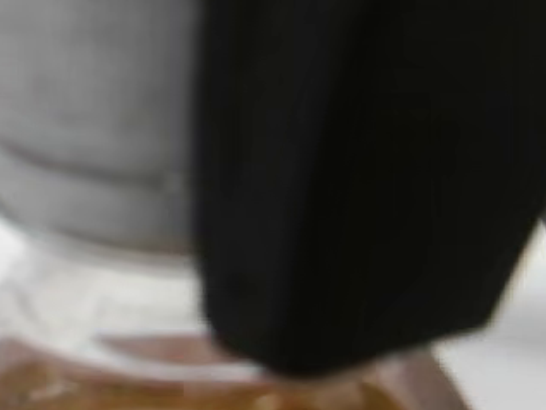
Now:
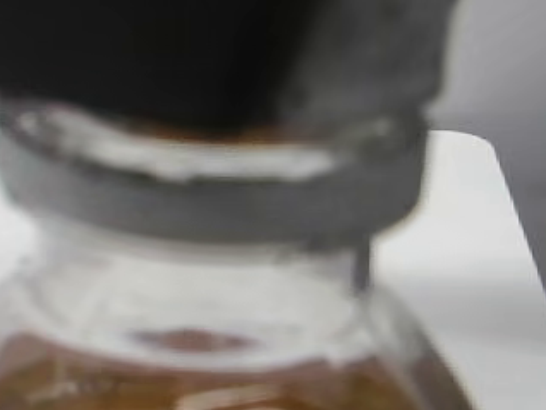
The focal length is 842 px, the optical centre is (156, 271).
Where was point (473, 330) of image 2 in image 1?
[497, 336]
